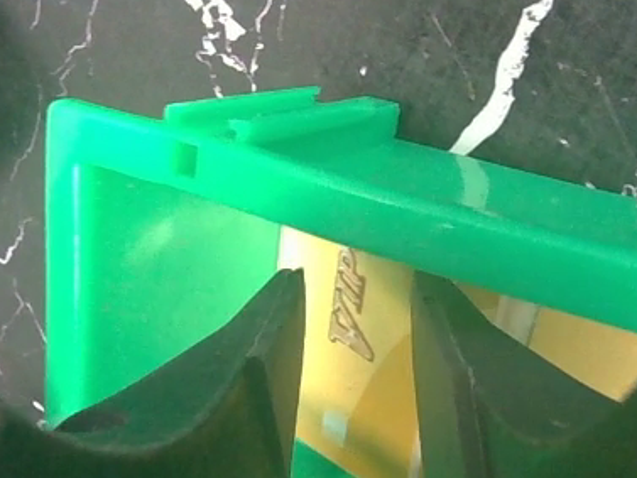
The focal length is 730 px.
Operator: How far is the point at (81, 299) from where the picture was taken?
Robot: 6.0 in
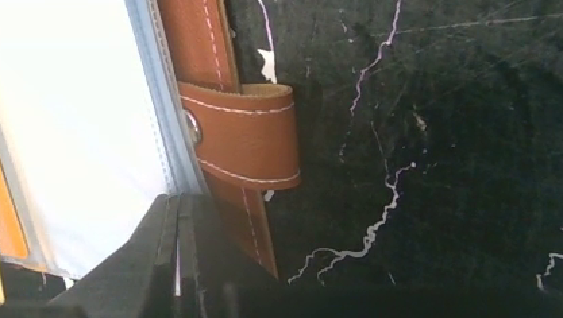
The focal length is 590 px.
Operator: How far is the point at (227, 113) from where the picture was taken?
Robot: 5.1 in
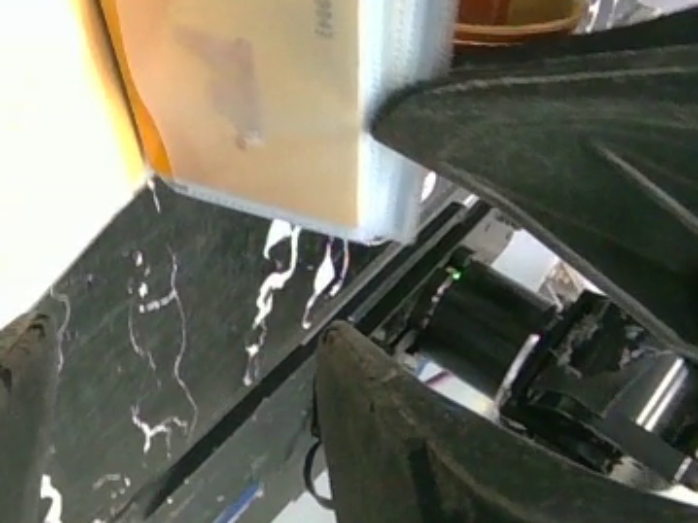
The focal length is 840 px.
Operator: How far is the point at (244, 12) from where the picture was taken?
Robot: 5.9 in
